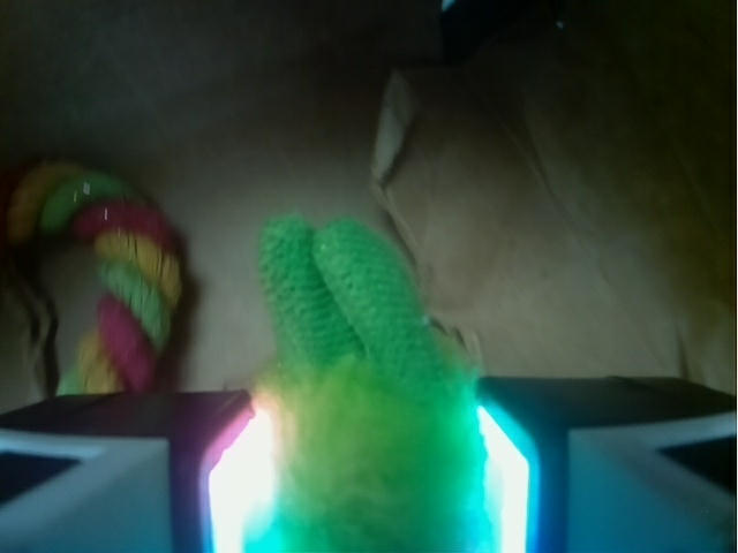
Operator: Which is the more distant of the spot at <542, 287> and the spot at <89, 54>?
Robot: The spot at <542, 287>.
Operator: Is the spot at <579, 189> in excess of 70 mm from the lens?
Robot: Yes.
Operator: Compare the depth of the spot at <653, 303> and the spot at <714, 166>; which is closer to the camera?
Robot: The spot at <714, 166>.
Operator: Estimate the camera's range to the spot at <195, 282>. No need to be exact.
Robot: 112 mm.
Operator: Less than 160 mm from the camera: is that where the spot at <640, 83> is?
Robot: Yes.
